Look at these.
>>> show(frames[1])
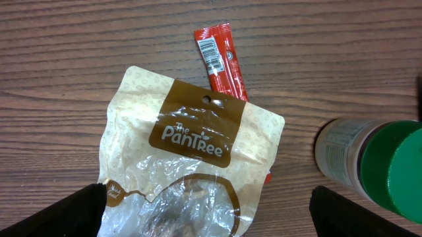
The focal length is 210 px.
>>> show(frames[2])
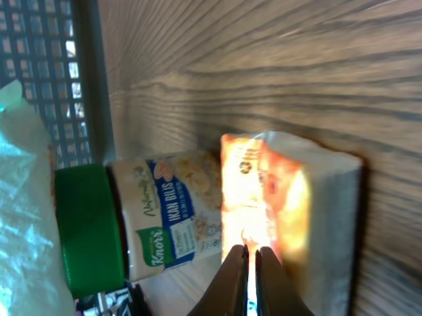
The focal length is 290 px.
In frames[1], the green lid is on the right.
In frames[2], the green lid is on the left.
